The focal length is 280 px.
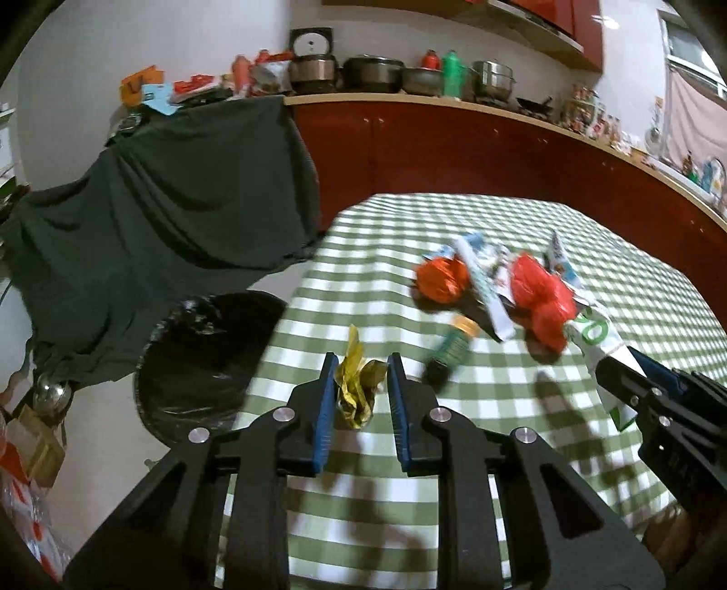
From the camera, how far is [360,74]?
1.114 meters

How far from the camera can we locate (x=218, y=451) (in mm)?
61

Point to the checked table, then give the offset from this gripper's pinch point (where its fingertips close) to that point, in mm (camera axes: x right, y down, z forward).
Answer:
[522,395], offset (116, 39, 40)

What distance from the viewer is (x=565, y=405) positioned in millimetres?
158

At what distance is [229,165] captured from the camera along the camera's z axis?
104.4 centimetres

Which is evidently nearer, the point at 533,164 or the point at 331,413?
the point at 331,413

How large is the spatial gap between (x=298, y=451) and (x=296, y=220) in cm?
132.3

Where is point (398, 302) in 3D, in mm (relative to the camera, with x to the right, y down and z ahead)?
(31, 7, 244)

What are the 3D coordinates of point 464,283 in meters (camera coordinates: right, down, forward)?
(0.086, -0.009, 0.229)

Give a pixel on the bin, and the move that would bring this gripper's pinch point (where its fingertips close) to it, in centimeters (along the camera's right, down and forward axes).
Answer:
[199, 363], offset (-23.0, 6.3, 20.7)

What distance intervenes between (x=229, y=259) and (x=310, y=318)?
1189 millimetres

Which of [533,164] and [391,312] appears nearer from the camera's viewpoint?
[391,312]

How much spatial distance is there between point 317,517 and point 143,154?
1.478m

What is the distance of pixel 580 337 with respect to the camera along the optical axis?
13.9cm

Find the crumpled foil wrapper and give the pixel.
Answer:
[357,390]

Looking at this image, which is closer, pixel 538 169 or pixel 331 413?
pixel 331 413

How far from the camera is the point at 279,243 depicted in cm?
129.4

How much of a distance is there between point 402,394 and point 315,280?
197 mm

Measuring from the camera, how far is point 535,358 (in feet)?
0.640

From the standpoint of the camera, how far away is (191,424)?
248 mm
